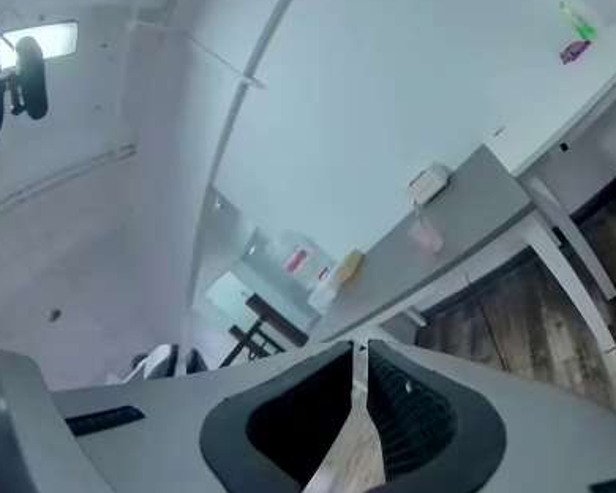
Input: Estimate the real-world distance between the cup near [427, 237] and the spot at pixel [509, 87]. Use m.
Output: approx. 0.798 m
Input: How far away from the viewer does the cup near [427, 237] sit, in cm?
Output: approx. 58.5 cm
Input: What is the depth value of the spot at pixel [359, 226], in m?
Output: approx. 1.382 m
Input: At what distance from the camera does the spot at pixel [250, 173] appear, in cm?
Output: approx. 160.8 cm
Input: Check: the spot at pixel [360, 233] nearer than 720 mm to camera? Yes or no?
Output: no
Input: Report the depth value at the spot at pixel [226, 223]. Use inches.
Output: approx. 125.4 in
